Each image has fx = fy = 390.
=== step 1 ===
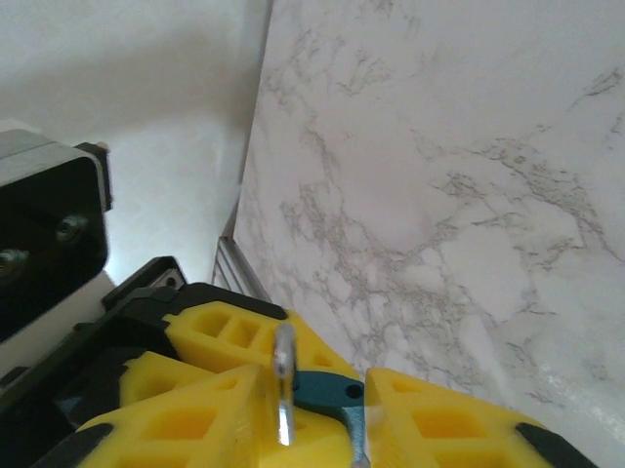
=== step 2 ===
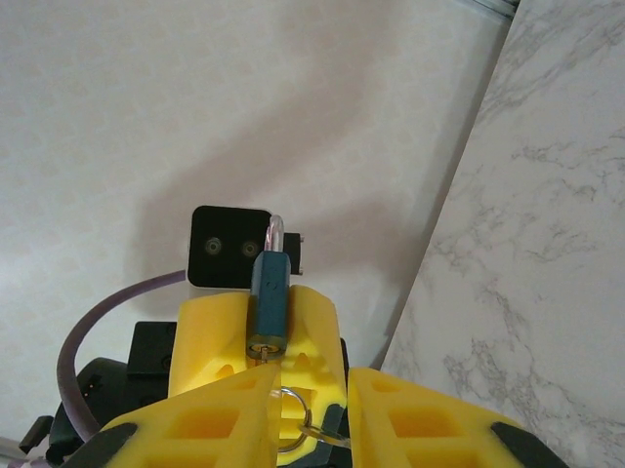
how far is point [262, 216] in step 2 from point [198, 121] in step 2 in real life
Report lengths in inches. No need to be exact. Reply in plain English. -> My estimate is 20 inches.
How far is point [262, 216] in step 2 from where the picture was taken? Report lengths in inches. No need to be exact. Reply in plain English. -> Estimated at 8 inches.
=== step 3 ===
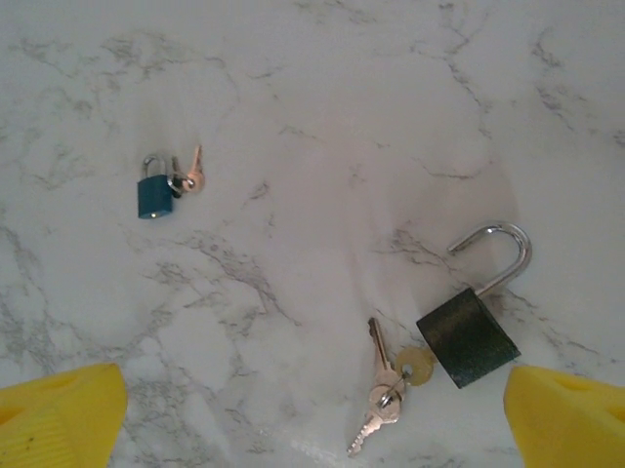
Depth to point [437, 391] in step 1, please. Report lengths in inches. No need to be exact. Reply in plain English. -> Close to 3 inches.
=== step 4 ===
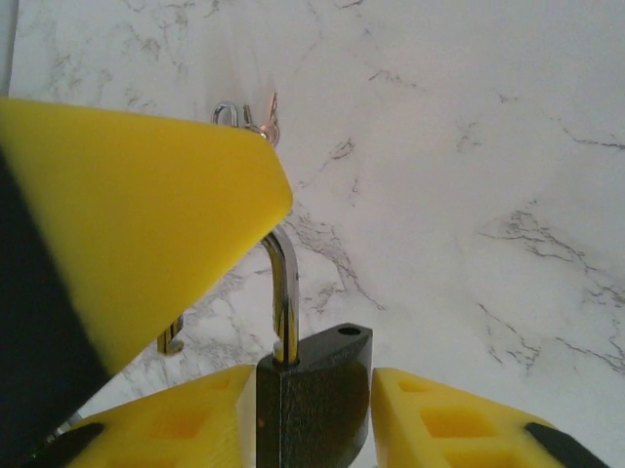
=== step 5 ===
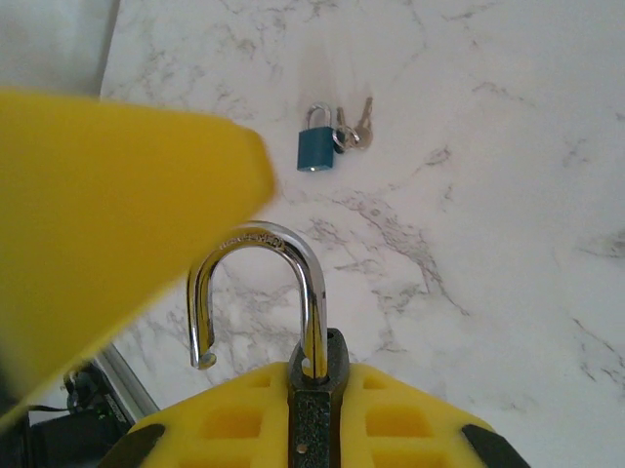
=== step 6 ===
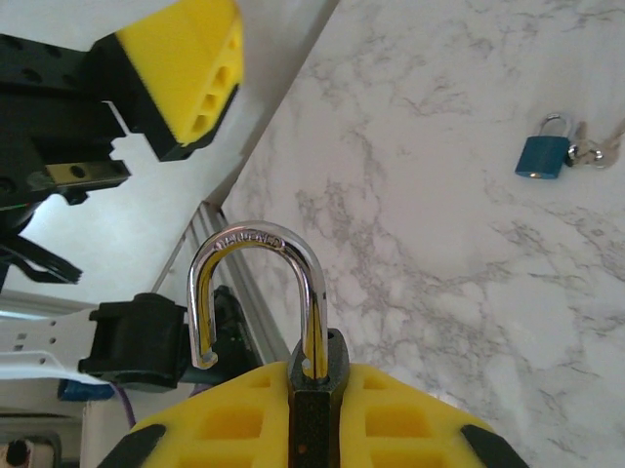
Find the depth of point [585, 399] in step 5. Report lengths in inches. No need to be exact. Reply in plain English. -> Somewhere near 6 inches.
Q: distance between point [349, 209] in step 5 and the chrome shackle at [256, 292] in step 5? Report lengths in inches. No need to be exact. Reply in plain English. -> About 4 inches, straight-line.
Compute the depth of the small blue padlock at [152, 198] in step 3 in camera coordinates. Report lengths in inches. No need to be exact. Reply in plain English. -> Close to 10 inches.
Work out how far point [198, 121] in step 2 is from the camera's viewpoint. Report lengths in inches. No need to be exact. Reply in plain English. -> Point [198, 121] in step 2 sits about 25 inches away.
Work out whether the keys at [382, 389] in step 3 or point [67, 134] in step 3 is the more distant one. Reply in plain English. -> Point [67, 134] in step 3 lies farther out.
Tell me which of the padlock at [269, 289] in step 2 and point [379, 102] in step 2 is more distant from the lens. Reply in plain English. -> Point [379, 102] in step 2 is further.
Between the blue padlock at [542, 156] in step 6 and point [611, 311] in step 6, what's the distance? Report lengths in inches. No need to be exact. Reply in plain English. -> Around 4 inches, point to point.
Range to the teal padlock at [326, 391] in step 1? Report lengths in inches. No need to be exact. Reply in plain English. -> Estimated at 4 inches.
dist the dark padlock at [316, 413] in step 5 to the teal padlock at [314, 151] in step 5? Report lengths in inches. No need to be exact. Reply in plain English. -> The distance is about 7 inches.
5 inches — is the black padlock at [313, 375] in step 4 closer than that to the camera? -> Yep
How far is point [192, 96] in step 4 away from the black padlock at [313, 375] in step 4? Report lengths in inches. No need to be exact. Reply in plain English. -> roughly 9 inches
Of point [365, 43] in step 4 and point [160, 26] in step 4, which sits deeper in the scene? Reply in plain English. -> Point [160, 26] in step 4 is more distant.
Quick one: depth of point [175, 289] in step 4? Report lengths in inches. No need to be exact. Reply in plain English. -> Somewhere near 2 inches.
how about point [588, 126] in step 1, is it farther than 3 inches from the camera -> Yep
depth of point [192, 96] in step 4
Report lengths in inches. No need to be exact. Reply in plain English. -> Its depth is about 10 inches.
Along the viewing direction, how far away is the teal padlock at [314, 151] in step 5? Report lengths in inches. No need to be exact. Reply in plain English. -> The teal padlock at [314, 151] in step 5 sits about 9 inches away.
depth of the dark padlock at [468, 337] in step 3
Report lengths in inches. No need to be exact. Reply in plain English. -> The dark padlock at [468, 337] in step 3 sits about 6 inches away.
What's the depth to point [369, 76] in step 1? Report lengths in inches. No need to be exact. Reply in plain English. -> I'd estimate 12 inches.
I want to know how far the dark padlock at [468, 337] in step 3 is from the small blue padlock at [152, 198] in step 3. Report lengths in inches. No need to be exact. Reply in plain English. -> Looks like 8 inches.
